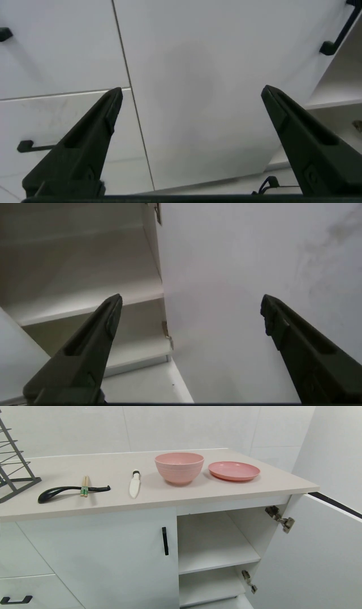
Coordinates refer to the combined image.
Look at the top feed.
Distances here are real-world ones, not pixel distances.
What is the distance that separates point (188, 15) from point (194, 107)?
18.2 cm

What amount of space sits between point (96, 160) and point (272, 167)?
694mm

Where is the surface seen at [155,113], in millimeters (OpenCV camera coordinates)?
(-51, 20, 379)

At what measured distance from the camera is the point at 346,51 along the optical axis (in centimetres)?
67.1

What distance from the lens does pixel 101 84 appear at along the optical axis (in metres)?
0.32

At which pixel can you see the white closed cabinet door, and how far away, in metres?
(209, 84), 0.352 metres

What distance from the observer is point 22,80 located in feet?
0.97

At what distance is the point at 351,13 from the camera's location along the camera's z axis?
30.3 cm

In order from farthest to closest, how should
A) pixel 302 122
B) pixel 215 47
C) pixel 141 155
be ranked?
1. pixel 141 155
2. pixel 215 47
3. pixel 302 122

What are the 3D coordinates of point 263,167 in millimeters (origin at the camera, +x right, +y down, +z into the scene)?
(280, 219, 629)

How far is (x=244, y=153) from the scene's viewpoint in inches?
21.35

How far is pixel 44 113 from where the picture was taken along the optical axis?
0.34 m

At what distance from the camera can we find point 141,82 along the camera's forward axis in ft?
1.06

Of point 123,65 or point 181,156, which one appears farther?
point 181,156

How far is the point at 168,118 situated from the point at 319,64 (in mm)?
321

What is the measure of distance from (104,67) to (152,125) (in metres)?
0.16

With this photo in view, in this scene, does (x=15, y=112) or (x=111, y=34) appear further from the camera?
(x=15, y=112)

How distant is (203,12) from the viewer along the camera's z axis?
26.4cm
